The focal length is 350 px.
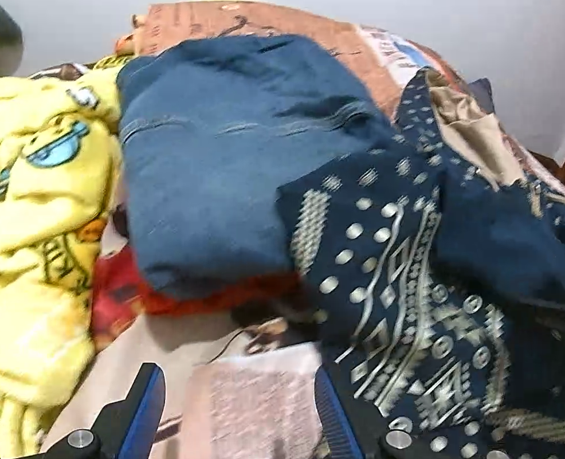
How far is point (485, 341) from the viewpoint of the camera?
0.194 metres

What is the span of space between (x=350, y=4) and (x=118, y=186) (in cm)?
131.9

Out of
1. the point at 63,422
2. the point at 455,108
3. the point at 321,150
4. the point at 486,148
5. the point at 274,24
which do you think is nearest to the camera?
the point at 63,422

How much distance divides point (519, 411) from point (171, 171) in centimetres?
26.5

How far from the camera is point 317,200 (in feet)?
0.680

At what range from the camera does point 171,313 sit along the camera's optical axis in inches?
10.11

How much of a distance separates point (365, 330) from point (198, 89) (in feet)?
0.776

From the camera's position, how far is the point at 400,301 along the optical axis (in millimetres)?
204

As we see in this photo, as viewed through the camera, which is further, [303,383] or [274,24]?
[274,24]

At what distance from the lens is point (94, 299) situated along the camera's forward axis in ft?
0.824

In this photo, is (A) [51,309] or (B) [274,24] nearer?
(A) [51,309]

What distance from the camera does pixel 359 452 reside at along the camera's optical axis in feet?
0.227

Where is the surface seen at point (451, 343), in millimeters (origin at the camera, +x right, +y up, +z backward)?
(107, -66, -193)

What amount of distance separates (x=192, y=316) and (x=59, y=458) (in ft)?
0.689

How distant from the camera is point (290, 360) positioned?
0.701ft

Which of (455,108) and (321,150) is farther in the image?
(455,108)

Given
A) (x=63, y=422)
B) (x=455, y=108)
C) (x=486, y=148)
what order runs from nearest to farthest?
(x=63, y=422)
(x=486, y=148)
(x=455, y=108)

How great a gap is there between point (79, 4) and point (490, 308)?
1.527 meters

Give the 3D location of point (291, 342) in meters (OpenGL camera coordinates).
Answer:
(0.007, -0.074, -0.224)

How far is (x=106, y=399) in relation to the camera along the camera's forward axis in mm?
192

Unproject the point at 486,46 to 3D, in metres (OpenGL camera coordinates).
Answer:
(0.985, 0.903, -1.303)

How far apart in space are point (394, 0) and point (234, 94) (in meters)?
1.313

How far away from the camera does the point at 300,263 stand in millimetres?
202
